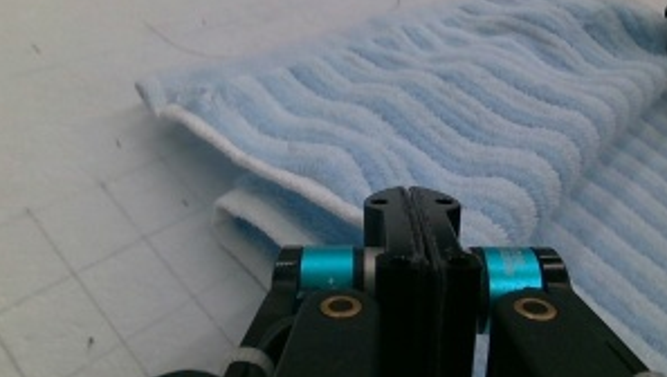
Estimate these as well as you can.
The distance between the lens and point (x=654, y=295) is 166 millimeters.
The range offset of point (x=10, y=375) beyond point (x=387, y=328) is 28 millimeters.
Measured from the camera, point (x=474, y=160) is 170 millimeters away.
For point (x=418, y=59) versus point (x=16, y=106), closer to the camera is point (x=16, y=106).
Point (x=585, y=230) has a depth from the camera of 181 millimeters.
